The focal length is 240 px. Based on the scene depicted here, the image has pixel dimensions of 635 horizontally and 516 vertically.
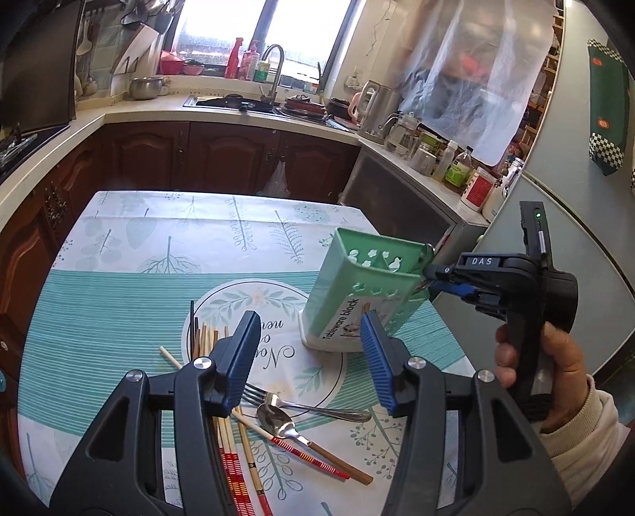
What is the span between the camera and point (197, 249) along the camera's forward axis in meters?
0.343

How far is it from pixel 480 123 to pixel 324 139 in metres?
0.704

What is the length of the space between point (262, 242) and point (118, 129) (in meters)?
0.720

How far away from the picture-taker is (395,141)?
3.176 ft

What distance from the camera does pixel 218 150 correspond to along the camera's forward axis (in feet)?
2.613

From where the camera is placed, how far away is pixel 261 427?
0.186m

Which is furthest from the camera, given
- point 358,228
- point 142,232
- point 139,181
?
point 139,181

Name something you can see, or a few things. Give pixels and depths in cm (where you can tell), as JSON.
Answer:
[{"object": "sink", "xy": [233, 103]}, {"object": "green utensil holder", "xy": [349, 285], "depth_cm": 20.9}, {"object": "low cabinet", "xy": [397, 190], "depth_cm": 82.3}, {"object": "patterned tablecloth", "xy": [119, 297], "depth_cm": 23.1}, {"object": "fork", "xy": [302, 405], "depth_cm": 21.2}, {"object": "fridge", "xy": [575, 199]}]

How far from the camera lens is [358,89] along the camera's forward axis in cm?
127.1

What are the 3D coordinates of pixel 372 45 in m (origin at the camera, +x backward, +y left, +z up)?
(-1.083, -0.382, 1.275)

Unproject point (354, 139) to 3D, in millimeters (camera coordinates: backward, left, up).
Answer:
(-979, -189, 481)

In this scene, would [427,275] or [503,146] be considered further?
[503,146]

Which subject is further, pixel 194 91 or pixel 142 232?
pixel 194 91

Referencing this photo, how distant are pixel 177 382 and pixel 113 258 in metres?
0.321

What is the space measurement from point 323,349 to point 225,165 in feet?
2.617

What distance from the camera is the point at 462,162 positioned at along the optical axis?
2.548 ft

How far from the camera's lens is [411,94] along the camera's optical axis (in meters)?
1.032

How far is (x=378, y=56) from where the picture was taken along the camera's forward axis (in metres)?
1.137
